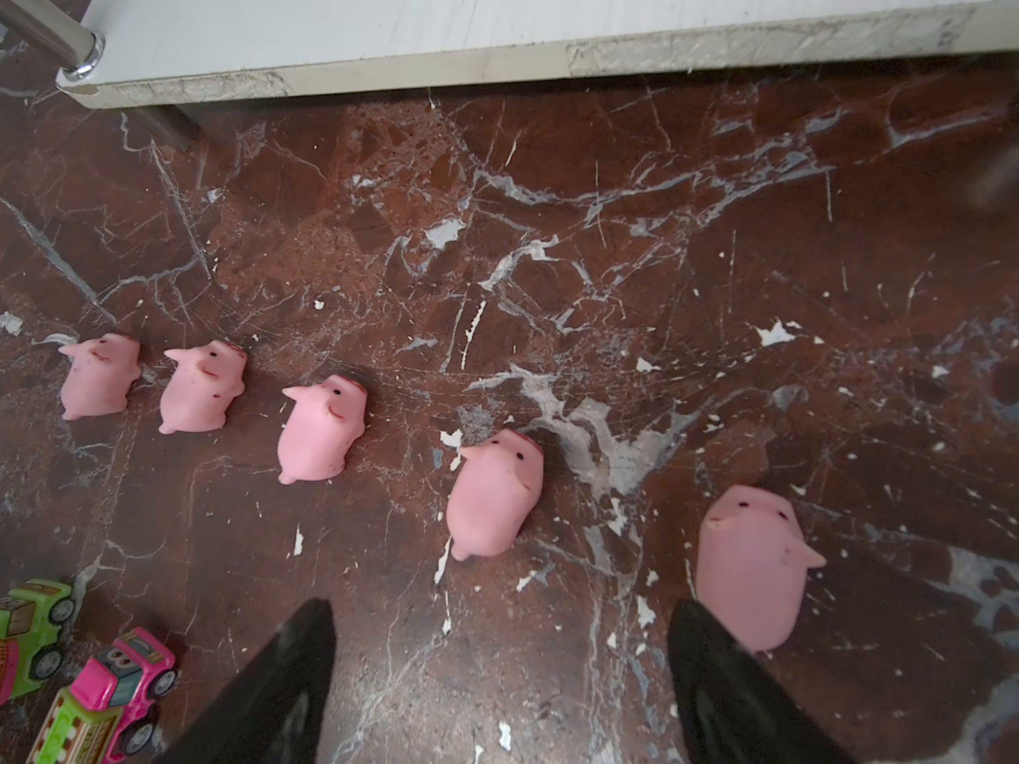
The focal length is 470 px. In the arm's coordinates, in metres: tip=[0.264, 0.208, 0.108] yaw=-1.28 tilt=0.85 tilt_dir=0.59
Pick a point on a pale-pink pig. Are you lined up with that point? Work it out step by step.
Pale-pink pig: at (203, 388)
Going straight down, the gripper lands at: (572, 575)
Error right in the image: about -0.175 m
Error up in the image: about 0.079 m
Image right, in the arm's axes = (cos(yaw), sin(yaw)) = (cos(-1.28), sin(-1.28)) = (0.287, -0.958)
Image up, in the arm's axes = (-sin(yaw), cos(yaw)) = (0.958, 0.287)
Move = error right * image right + error up * image up = -0.175 * (0.287, -0.958) + 0.079 * (0.958, 0.287) = (0.025, 0.190) m
Goal = tip + move = (0.264, 0.208) + (0.025, 0.190) = (0.289, 0.398) m
Length of the move = sqrt(0.025^2 + 0.190^2) = 0.192 m
Lined up (within 0.02 m)? 0.192 >= 0.02, so no
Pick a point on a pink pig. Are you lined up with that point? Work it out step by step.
Pink pig: at (495, 493)
Going straight down, the gripper lands at: (572, 575)
Error right in the image: about -0.022 m
Error up in the image: about 0.027 m
Image right, in the arm's axes = (cos(yaw), sin(yaw)) = (cos(-1.28), sin(-1.28)) = (0.287, -0.958)
Image up, in the arm's axes = (-sin(yaw), cos(yaw)) = (0.958, 0.287)
Move = error right * image right + error up * image up = -0.022 * (0.287, -0.958) + 0.027 * (0.958, 0.287) = (0.020, 0.029) m
Goal = tip + move = (0.264, 0.208) + (0.020, 0.029) = (0.284, 0.237) m
Length of the move = sqrt(0.020^2 + 0.029^2) = 0.035 m
Lined up (within 0.02 m)? 0.035 >= 0.02, so no
